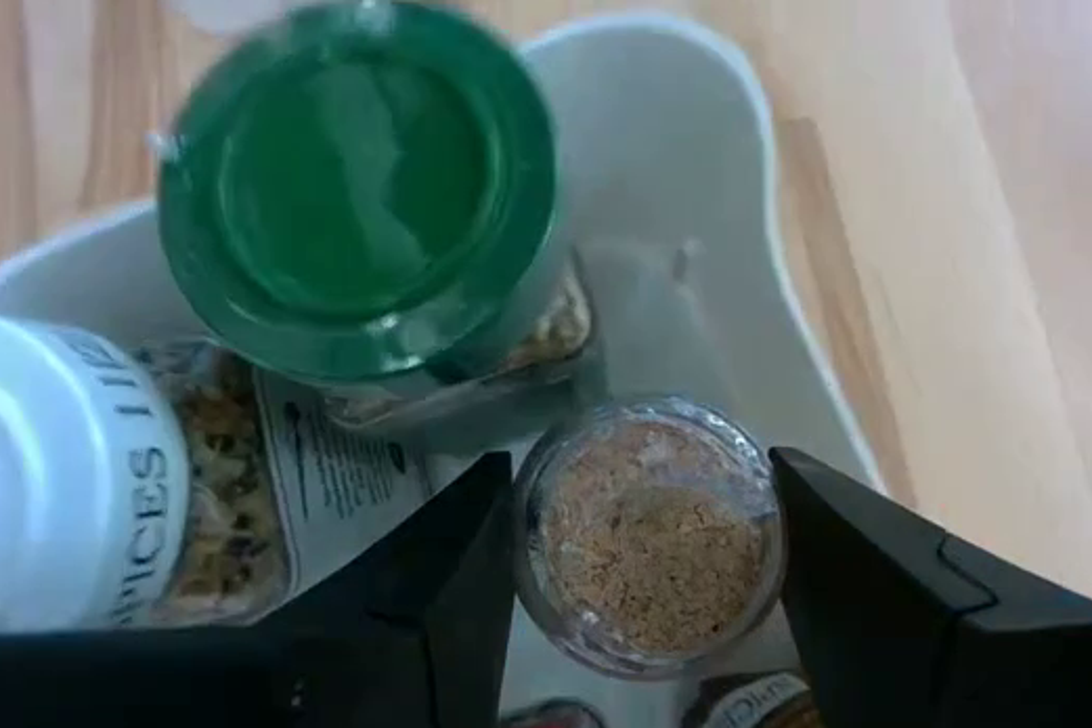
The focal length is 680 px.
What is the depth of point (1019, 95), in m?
0.18
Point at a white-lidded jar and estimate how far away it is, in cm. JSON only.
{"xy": [17, 494], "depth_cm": 6.5}
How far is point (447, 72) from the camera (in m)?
0.07
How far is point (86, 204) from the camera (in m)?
0.19
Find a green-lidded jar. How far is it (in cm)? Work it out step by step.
Pixel: (353, 179)
Opposite edges: (158, 197), (556, 197)
Span in pixels = 556 - 158 = 398 px
True span ≈ 4.1 cm
Depth = focal length * true span / span in pixels = 680 * 4.1 / 398 = 7.0 cm
